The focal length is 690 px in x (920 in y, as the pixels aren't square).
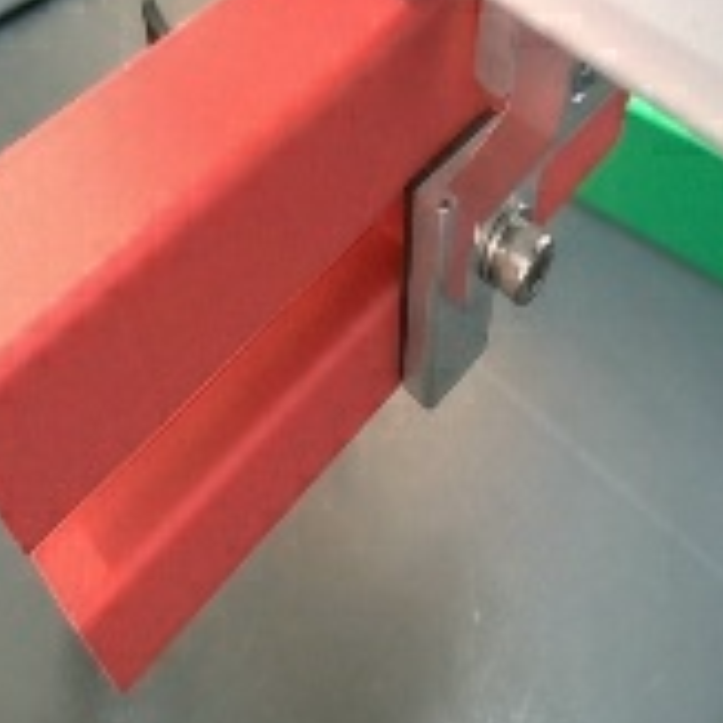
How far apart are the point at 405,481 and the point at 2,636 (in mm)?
163

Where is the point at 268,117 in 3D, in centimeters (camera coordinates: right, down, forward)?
(-1.3, -2.5, 9.8)

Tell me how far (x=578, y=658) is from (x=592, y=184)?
19.4 centimetres

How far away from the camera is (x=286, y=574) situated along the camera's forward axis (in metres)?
0.267

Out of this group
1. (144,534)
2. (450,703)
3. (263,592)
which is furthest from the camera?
(263,592)

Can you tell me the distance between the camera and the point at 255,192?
0.097 meters

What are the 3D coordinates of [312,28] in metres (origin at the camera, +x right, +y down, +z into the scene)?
(-0.007, -0.037, 0.107)

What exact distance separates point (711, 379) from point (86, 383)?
0.993 feet

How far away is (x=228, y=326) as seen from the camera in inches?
4.07

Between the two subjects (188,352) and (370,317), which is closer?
(188,352)

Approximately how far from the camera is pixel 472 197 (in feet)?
0.404

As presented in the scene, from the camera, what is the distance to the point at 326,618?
0.258 meters

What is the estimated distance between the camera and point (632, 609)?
26.2 centimetres

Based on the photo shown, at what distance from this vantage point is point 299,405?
126 millimetres

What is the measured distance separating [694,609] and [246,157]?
23.9cm

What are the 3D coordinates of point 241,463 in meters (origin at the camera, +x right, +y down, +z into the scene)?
(-0.021, 0.013, 0.120)

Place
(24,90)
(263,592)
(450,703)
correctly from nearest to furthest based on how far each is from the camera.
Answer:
(450,703) → (263,592) → (24,90)

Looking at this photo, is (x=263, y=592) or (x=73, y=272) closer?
(x=73, y=272)

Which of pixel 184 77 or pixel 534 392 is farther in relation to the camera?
pixel 534 392

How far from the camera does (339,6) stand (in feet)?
0.357

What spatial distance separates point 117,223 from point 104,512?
4.0 centimetres

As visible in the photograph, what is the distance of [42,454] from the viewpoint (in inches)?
3.42
